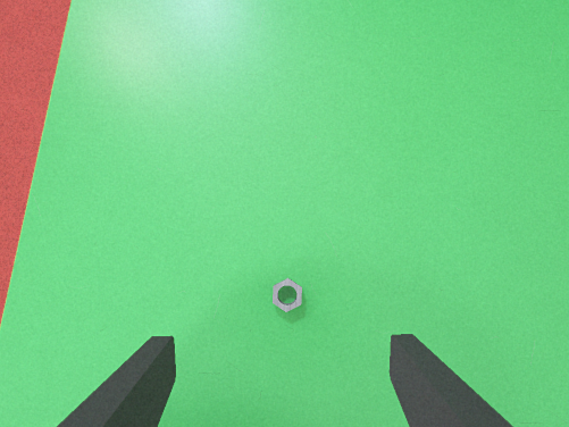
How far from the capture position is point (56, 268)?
0.731 feet

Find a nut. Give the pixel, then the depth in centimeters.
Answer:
(283,304), 21.0 centimeters

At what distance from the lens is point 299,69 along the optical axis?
23.4 centimetres

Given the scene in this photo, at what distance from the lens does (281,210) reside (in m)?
0.225

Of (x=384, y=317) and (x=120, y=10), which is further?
(x=120, y=10)

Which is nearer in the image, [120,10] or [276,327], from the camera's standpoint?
[276,327]

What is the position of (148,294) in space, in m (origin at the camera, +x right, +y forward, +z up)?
(-0.079, 0.220, -0.047)

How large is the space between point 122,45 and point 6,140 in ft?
3.628

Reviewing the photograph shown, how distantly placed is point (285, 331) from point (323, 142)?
0.371 ft

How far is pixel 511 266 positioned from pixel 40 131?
123.6 cm

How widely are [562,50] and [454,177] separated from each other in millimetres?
105

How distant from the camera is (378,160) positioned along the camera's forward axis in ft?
0.745

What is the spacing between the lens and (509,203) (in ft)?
0.731

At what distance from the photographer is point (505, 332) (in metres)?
0.214

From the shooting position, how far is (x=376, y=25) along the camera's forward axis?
237mm

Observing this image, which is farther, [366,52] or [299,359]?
[366,52]

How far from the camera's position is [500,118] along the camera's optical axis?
0.750 ft

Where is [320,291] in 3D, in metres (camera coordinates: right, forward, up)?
(0.021, 0.219, -0.045)
